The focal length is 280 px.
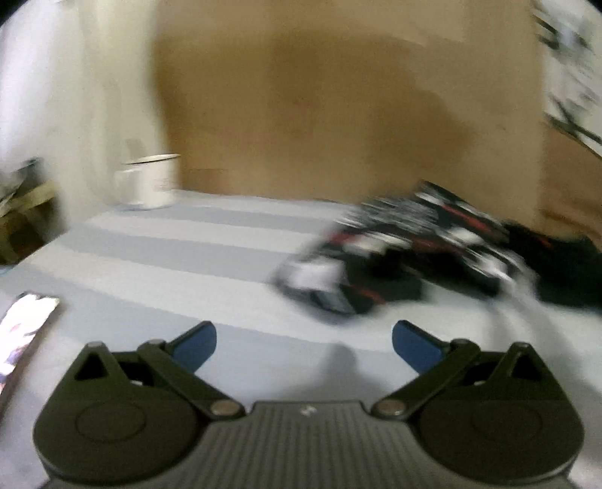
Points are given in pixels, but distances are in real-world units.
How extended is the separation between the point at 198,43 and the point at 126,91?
21.8 cm

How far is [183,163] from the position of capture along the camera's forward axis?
1.668 feet

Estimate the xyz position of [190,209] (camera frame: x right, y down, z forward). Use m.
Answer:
(-0.188, -0.076, 0.424)

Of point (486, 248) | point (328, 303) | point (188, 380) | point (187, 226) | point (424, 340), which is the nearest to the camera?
point (188, 380)

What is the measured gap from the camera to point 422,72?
371mm

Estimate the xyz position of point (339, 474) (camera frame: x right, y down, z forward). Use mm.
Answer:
(6, 39, 39)

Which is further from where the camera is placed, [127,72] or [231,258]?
[127,72]

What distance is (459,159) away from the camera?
1.423 ft

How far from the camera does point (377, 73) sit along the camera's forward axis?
38.5 centimetres

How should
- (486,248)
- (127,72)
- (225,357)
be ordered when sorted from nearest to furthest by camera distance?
(225,357), (486,248), (127,72)

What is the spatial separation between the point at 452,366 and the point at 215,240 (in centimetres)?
29.9

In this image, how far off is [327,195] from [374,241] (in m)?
0.277

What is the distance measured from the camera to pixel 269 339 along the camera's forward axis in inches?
7.38

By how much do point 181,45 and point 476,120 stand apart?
546 mm

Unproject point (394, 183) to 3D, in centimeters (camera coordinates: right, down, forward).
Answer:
(15.8, -13.2, 47.8)

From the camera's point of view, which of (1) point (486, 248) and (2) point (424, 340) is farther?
(1) point (486, 248)

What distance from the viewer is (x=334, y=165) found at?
1.572 feet

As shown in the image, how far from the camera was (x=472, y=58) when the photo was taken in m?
0.340

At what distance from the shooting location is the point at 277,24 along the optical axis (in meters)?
0.345

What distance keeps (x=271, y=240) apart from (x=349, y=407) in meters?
0.284

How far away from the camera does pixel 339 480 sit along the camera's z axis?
3.8 centimetres

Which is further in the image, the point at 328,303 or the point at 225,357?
the point at 328,303

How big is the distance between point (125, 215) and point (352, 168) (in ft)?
1.314
